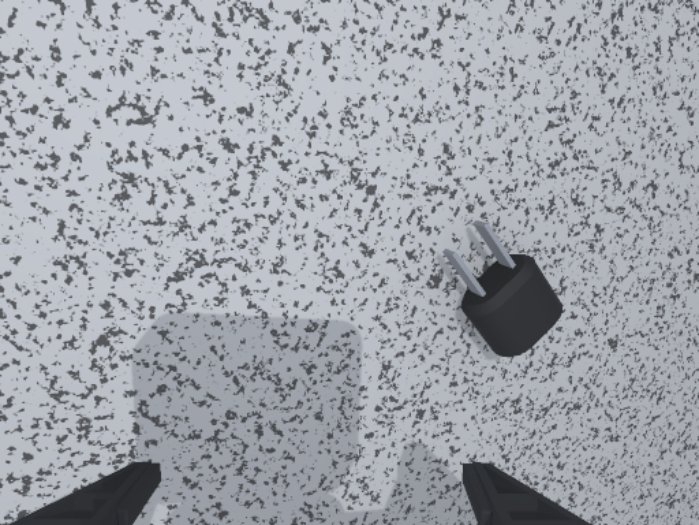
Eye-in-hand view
Depth reading at the plug located at (507, 298) in inches? Return JSON.

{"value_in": 5.6}

Depth reading at the surface at (387, 6) in inches? Return JSON.

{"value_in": 5.0}

Depth reading at the surface at (104, 62) in inches? Return JSON.

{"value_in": 4.3}

Depth reading at the surface at (56, 218) in inches? Return JSON.

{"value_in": 4.5}

